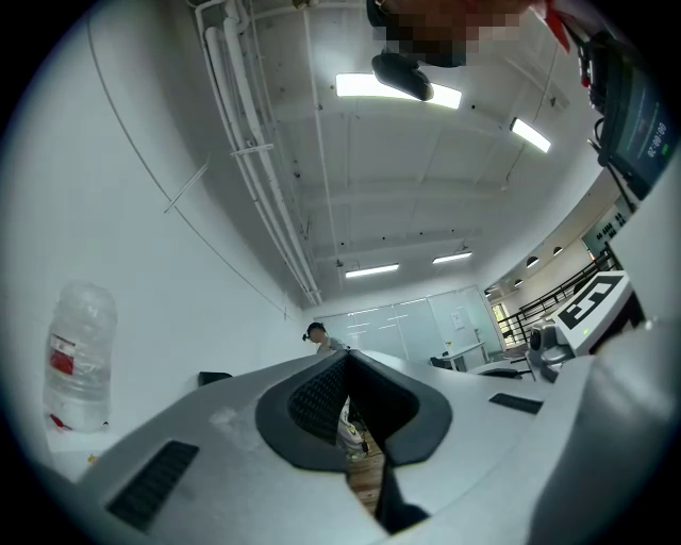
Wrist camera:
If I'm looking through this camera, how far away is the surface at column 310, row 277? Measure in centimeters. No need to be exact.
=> 302
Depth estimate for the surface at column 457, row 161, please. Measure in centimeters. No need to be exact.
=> 229
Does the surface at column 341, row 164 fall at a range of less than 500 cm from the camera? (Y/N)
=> Y.
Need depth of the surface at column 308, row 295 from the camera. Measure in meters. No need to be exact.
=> 3.64
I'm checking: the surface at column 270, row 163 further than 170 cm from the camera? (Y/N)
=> N.
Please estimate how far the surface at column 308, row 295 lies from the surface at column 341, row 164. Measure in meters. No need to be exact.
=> 2.76
